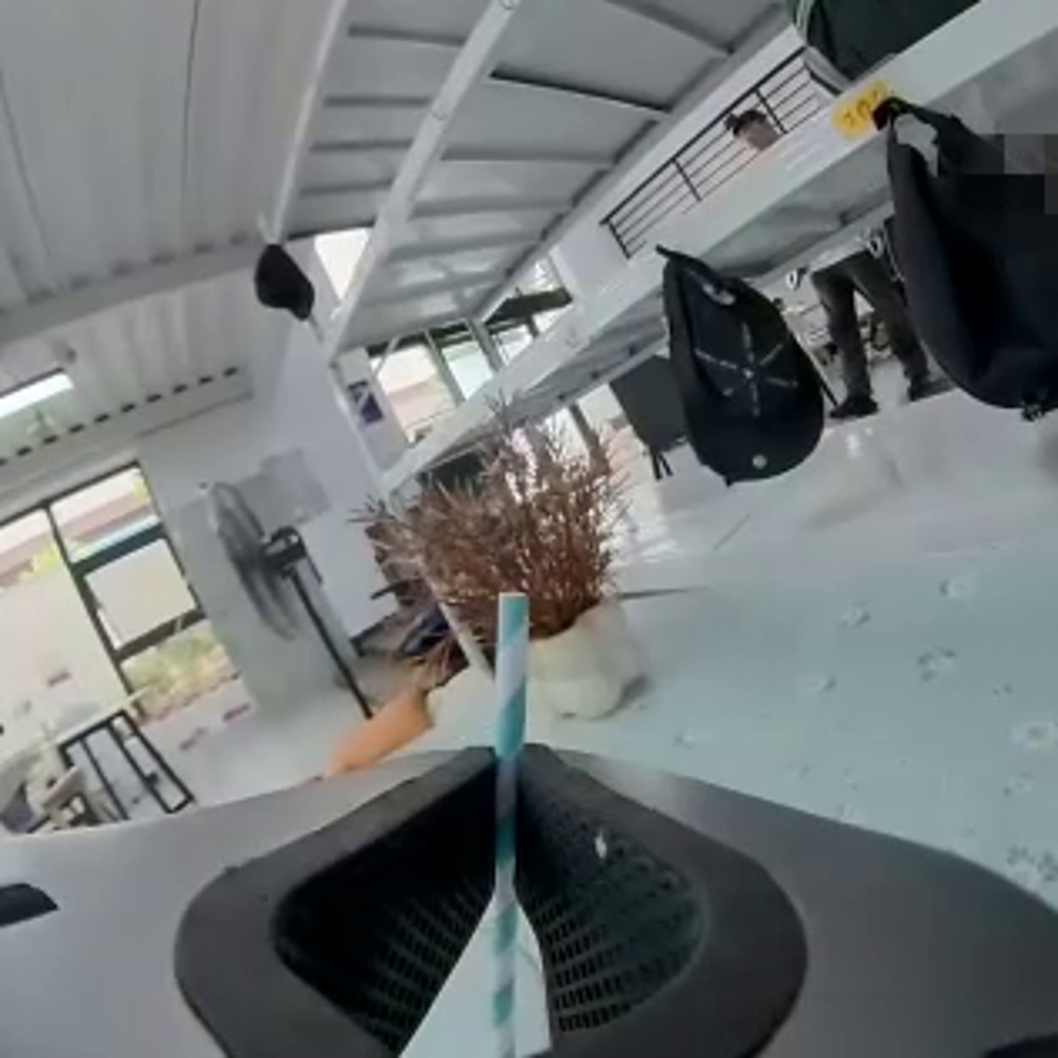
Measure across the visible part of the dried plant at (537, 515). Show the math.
Actual span ≈ 16.5 cm
Endpoints: (435, 591), (605, 466)
Apparent span = √((605 − 435)² + (591 − 466)²) = 211 px
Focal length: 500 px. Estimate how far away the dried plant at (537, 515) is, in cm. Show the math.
Distance from the camera = focal length × actual span / apparent span = 500 × 16.5 / 211 = 39.1 cm
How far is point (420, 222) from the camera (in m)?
0.980
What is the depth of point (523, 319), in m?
5.752
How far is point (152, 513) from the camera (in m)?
3.736
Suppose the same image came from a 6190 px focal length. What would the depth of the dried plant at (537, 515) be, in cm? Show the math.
Distance from the camera = focal length × actual span / apparent span = 6190 × 16.5 / 211 = 484.1 cm
